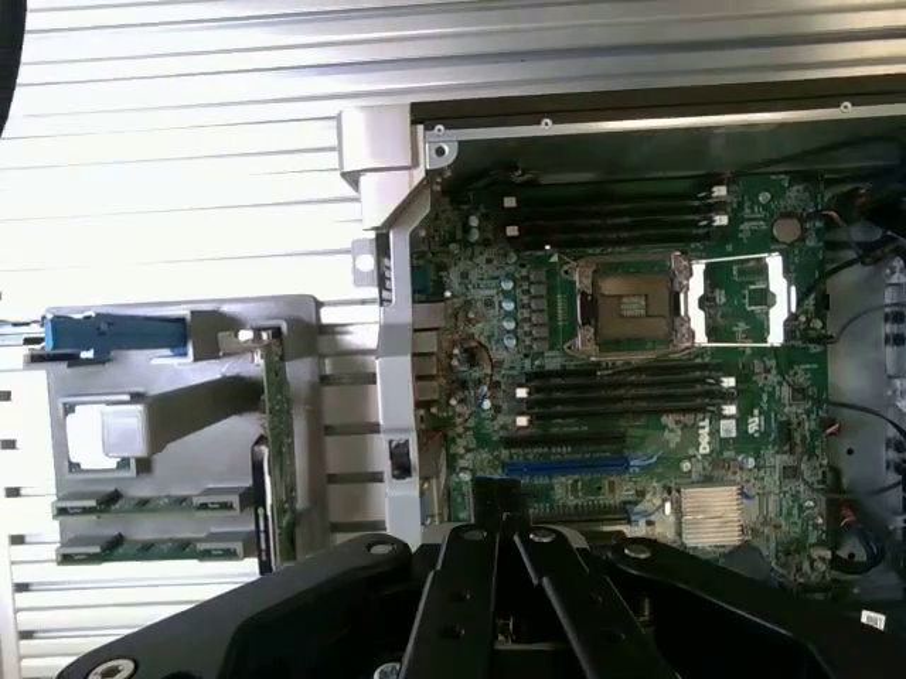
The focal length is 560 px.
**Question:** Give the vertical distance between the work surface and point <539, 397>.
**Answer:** 19mm

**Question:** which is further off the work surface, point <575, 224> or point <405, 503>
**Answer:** point <405, 503>

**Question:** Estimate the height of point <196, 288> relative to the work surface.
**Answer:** 0mm

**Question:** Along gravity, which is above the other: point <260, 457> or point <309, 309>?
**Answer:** point <260, 457>

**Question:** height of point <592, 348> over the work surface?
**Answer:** 16mm

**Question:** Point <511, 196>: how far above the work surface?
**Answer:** 27mm

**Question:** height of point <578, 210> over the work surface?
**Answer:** 16mm

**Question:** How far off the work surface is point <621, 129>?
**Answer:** 161mm

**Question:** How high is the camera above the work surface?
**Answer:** 427mm

